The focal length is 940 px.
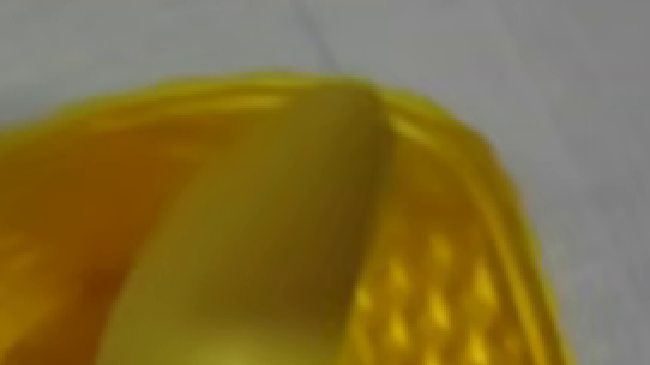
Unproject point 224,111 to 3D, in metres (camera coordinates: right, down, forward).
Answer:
(-0.023, -0.017, 0.217)

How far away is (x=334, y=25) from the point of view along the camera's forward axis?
338 mm

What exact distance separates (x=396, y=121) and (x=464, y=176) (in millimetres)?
21

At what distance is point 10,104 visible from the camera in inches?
12.05

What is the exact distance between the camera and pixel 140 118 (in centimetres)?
21.0

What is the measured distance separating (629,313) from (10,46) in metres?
0.244

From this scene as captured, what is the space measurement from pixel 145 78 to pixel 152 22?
0.84 inches

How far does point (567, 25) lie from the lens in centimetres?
36.0

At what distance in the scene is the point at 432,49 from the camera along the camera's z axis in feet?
1.130

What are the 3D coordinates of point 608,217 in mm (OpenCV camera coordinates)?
(107, 12, 341)

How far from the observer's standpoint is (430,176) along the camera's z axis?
23.7 centimetres

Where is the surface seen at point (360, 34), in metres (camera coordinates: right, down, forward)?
(0.013, -0.054, 0.340)

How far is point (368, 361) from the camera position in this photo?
292mm

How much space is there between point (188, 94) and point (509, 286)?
9.1 centimetres

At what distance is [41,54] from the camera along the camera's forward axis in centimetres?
31.3

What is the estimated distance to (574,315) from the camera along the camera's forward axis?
12.90 inches
